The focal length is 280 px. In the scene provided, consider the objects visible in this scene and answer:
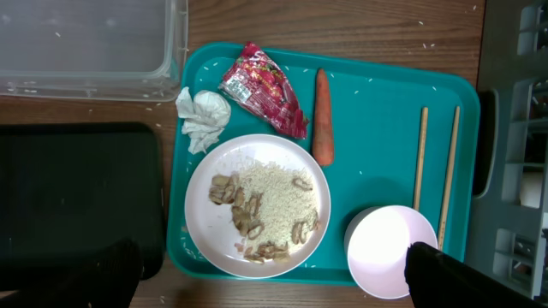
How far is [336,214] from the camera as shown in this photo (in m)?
0.386

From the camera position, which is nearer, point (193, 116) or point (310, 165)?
point (193, 116)

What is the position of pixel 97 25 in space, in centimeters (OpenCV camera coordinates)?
(-22.5, -16.4, 34.8)

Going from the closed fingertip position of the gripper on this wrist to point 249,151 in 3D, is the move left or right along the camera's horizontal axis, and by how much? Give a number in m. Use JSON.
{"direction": "left", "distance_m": 0.032}

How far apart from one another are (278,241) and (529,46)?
401 mm

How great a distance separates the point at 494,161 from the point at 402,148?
119mm

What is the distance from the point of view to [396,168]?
1.294 feet

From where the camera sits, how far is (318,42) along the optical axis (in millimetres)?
382

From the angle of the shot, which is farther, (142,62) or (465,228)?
(465,228)

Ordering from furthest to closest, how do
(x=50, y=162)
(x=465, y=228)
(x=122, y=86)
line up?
(x=465, y=228)
(x=50, y=162)
(x=122, y=86)

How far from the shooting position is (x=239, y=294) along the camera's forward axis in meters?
0.378

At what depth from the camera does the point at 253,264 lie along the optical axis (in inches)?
14.43

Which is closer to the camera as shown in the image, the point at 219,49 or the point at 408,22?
the point at 219,49

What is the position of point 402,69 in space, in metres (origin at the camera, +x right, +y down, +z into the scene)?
(0.175, -0.117, 0.377)

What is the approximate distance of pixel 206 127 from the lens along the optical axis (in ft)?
1.103

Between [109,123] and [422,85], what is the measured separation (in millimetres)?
429

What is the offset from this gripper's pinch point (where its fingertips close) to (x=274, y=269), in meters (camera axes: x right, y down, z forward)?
(0.000, 0.115, 0.267)

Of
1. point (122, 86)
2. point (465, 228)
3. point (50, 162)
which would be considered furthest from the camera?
point (465, 228)

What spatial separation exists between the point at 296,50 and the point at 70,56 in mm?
289

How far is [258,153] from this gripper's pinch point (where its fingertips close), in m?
0.272

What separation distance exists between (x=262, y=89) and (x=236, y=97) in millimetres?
34

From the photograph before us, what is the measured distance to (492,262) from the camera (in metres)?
0.359

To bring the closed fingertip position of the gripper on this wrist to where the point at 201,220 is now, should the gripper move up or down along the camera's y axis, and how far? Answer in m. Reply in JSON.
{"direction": "down", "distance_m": 0.050}

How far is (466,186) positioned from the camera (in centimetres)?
39.4

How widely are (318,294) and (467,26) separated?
0.446 meters

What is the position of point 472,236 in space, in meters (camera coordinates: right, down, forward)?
(0.279, 0.115, 0.389)

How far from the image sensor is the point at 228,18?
36.9 centimetres
